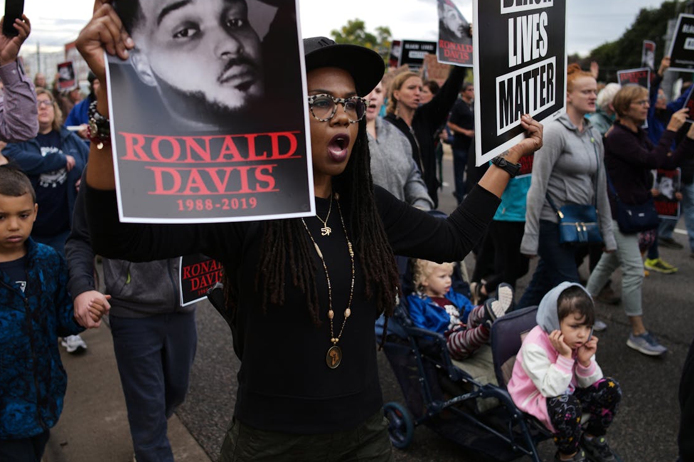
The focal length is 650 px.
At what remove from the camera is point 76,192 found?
473 cm

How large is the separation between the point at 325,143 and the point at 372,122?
2.78m

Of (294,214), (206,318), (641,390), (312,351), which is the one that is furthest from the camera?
(206,318)

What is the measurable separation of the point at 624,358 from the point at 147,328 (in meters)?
3.62

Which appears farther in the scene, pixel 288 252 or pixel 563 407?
pixel 563 407

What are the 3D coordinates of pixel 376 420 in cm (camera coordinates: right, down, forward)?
(8, 55, 191)

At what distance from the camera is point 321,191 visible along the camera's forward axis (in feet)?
6.01

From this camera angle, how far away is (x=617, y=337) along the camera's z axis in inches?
208

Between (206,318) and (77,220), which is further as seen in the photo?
(206,318)

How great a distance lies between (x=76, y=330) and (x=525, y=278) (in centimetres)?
518

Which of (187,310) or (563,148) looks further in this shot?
(563,148)

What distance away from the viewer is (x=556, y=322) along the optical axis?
304cm

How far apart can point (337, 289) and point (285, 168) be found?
45cm

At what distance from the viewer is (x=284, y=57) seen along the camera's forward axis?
1.40 m

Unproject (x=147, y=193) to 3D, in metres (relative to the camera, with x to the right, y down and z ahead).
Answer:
(-0.42, -0.08, 1.36)

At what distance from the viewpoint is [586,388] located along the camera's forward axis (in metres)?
3.05

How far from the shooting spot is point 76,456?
3542 mm

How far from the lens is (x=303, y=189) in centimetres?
146

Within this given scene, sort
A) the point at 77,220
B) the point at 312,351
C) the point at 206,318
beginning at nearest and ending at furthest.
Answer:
the point at 312,351
the point at 77,220
the point at 206,318

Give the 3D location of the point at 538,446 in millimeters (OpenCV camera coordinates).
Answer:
(1066, 1198, 3659)

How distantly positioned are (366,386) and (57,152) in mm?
3812

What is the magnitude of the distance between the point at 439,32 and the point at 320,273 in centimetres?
357

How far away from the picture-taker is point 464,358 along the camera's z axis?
3.47 m
